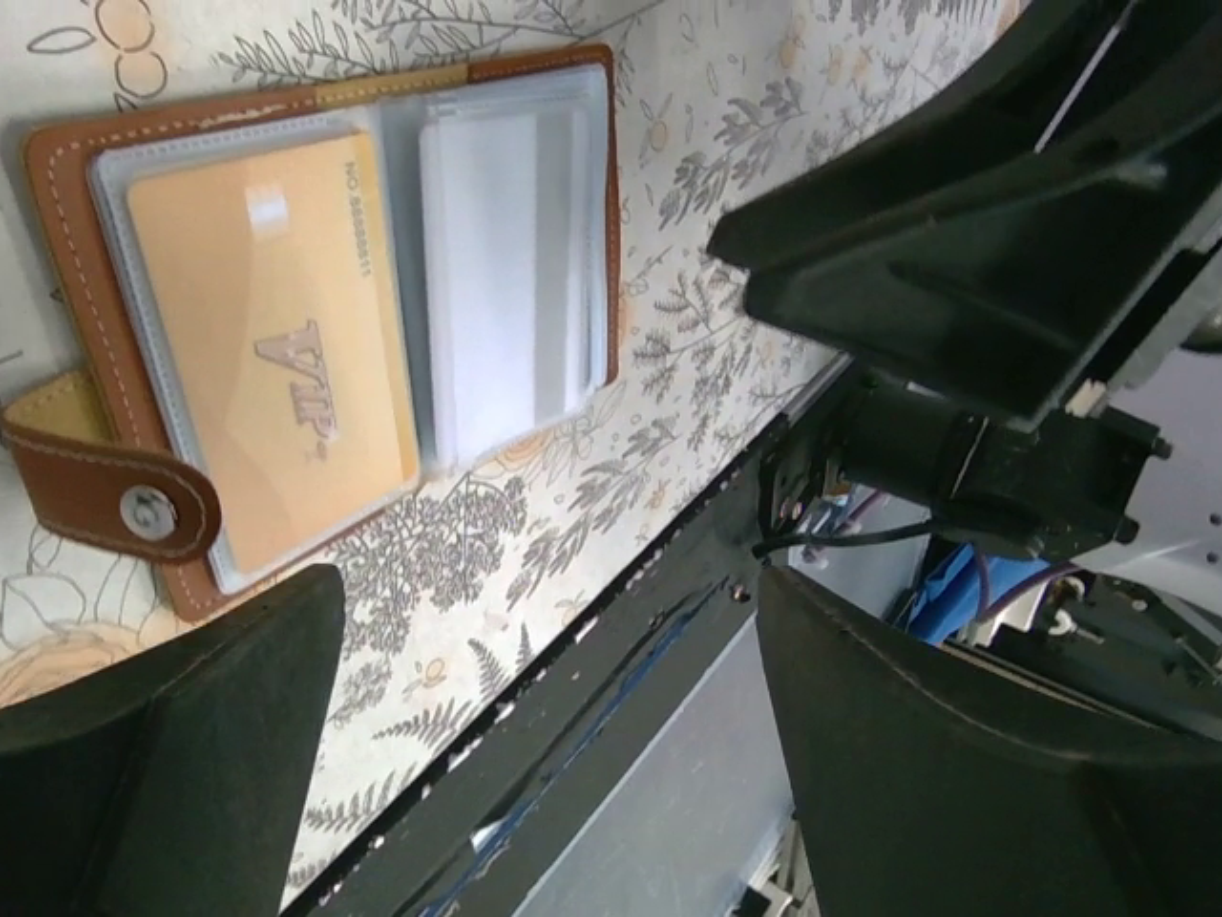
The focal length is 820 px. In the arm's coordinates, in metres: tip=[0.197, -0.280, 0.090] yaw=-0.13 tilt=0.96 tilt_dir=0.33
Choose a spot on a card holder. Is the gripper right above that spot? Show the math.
Card holder: at (107, 449)
Spot straight below the gripper: (314, 457)
Error right in the image: about -0.049 m
Error up in the image: about 0.028 m
Image right, in the arm's axes = (cos(yaw), sin(yaw)) = (cos(-0.13), sin(-0.13)) = (0.992, -0.130)
Image up, in the arm's axes = (-sin(yaw), cos(yaw)) = (0.130, 0.992)
Move = error right * image right + error up * image up = -0.049 * (0.992, -0.130) + 0.028 * (0.130, 0.992) = (-0.045, 0.034) m
Goal = tip + move = (0.197, -0.280) + (-0.045, 0.034) = (0.152, -0.246) m
Length of the move = sqrt((-0.045)^2 + 0.034^2) = 0.056 m
Lined up (within 0.02 m)? 0.056 >= 0.02, so no
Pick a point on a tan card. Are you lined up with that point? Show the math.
Tan card: at (260, 228)
Spot straight below the gripper: (314, 457)
Error right in the image: about -0.004 m
Error up in the image: about 0.052 m
Image right, in the arm's axes = (cos(yaw), sin(yaw)) = (cos(-0.13), sin(-0.13)) = (0.992, -0.130)
Image up, in the arm's axes = (-sin(yaw), cos(yaw)) = (0.130, 0.992)
Move = error right * image right + error up * image up = -0.004 * (0.992, -0.130) + 0.052 * (0.130, 0.992) = (0.003, 0.052) m
Goal = tip + move = (0.197, -0.280) + (0.003, 0.052) = (0.200, -0.228) m
Length of the move = sqrt(0.003^2 + 0.052^2) = 0.052 m
Lined up (within 0.02 m)? 0.052 >= 0.02, so no
